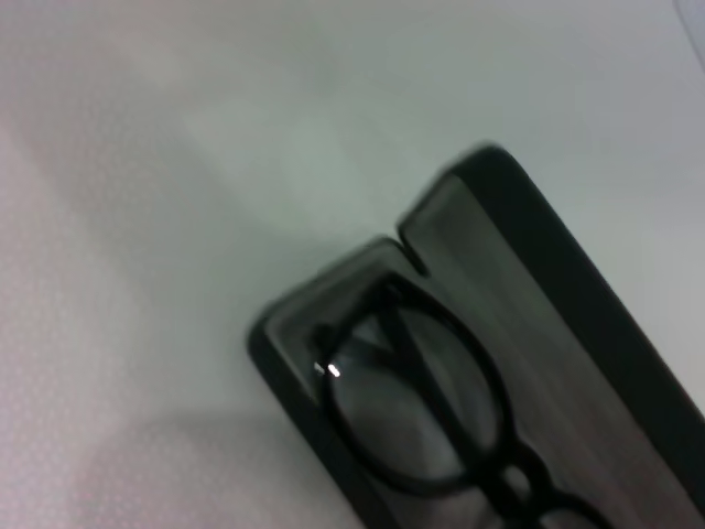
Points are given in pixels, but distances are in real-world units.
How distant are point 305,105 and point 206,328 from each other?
96 millimetres

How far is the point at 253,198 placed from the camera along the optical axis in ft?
0.723

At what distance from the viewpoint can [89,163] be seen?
198 mm

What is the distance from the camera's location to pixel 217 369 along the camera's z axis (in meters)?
0.192

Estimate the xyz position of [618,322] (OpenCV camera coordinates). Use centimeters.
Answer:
(6.3, 1.4, 16.3)

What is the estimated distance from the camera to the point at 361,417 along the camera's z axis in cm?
19.9

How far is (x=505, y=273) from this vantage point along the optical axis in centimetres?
17.8

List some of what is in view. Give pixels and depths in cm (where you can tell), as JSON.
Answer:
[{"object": "glasses", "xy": [424, 409]}, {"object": "case", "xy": [574, 277], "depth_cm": 16.5}]

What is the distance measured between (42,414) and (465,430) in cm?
12.1

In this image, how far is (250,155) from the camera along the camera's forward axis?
0.742 ft

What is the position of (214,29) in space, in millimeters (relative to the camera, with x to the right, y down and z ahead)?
(-52, -85, 240)

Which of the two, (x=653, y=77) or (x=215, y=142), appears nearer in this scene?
(x=215, y=142)

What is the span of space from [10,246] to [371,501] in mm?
121

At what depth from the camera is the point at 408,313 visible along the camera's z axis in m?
0.215

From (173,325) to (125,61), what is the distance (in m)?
0.090

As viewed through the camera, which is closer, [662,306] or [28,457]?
[28,457]

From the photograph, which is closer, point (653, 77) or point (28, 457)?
point (28, 457)

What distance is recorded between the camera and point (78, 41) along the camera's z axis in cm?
21.2
